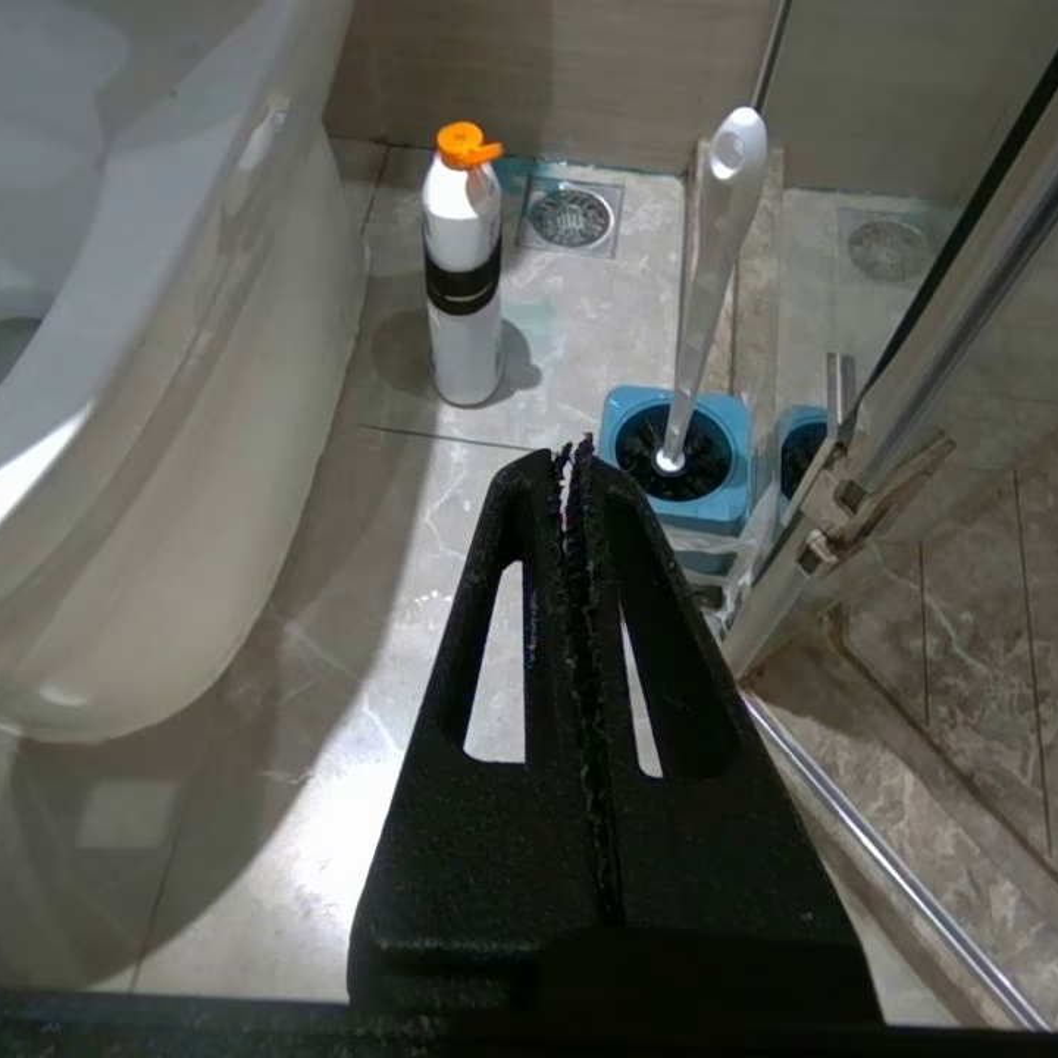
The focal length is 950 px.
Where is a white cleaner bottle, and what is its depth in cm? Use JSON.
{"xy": [459, 181], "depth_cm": 61.5}
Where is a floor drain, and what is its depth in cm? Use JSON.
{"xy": [891, 252], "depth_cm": 85.6}
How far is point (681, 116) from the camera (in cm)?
87.9
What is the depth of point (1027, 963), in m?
0.566
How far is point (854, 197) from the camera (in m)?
0.885
